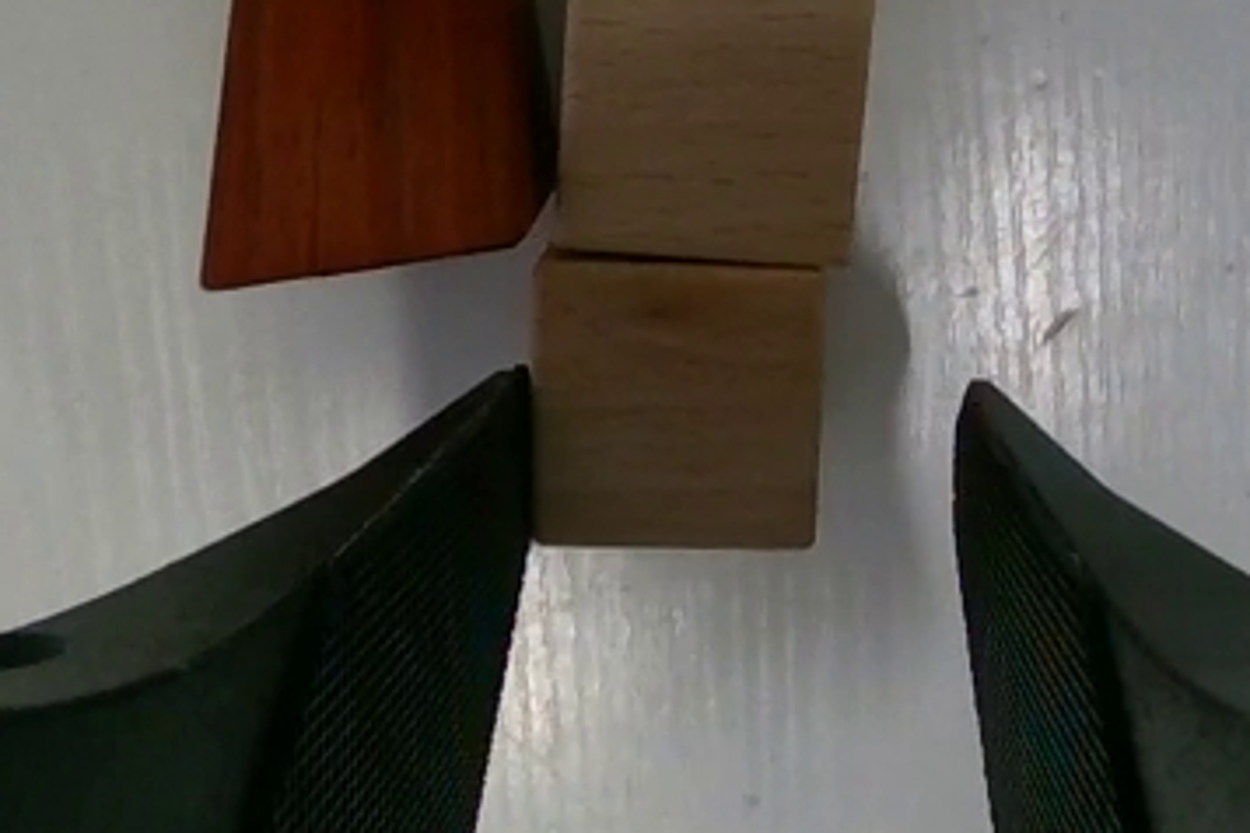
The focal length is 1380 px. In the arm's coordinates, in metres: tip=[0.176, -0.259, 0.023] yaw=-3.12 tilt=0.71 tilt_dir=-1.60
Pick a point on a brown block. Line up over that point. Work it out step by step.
Brown block: at (677, 372)
Going straight down, the gripper lands at: (738, 406)
Offset right in the picture ≈ -0.006 m
Offset up in the picture ≈ 0.006 m
Picture right, in the arm's axes = (cos(yaw), sin(yaw)) = (cos(-3.12), sin(-3.12)) = (-1.000, -0.022)
Picture up, in the arm's axes = (-sin(yaw), cos(yaw)) = (0.022, -1.000)
Move = offset right · picture right + offset up · picture up = -0.006 · (-1.000, -0.022) + 0.006 · (0.022, -1.000) = (0.006, -0.006) m
Goal = tip + move = (0.176, -0.259) + (0.006, -0.006) = (0.182, -0.265) m
Length of the move = √(0.006² + (-0.006)²) = 0.008 m
Lined up before moving (within 0.02 m)? 0.008 < 0.02, so yes
